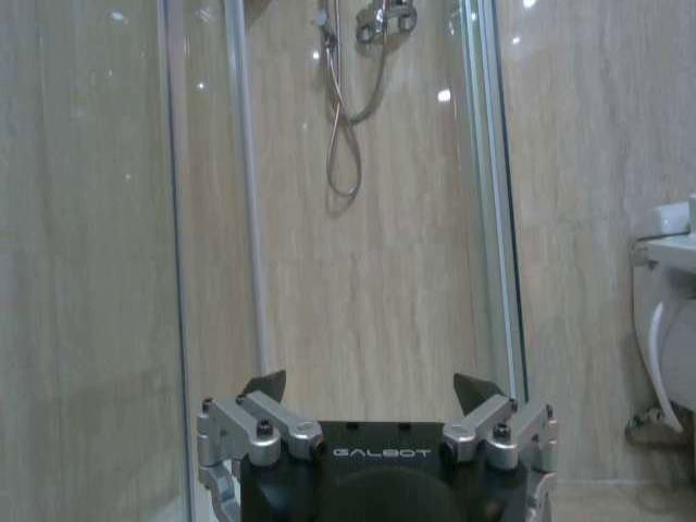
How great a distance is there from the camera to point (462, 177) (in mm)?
1171

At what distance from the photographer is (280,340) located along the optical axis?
124.8 centimetres

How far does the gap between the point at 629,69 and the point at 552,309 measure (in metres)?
0.602

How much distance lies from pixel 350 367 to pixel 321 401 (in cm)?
13.6

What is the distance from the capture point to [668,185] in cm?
104.4

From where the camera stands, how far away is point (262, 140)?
4.328ft

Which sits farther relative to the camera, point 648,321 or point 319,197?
point 319,197

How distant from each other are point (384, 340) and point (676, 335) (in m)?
0.740

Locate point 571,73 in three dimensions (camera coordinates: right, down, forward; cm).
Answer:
(69.4, -45.7, 112.0)

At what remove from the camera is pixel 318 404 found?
3.974ft

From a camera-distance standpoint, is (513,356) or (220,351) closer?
(513,356)

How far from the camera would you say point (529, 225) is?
3.660 ft

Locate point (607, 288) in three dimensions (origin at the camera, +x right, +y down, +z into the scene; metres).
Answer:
(0.762, 0.052, 1.058)

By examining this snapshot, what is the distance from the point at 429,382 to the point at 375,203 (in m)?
0.477

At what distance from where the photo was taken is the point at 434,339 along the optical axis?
115.0cm

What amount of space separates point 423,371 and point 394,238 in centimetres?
34.0

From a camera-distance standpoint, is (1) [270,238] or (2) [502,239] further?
(1) [270,238]

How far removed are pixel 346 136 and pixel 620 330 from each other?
970mm

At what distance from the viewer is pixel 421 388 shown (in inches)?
45.14

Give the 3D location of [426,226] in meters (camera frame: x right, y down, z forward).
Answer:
(0.246, -0.097, 1.181)

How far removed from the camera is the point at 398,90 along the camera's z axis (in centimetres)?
123.2
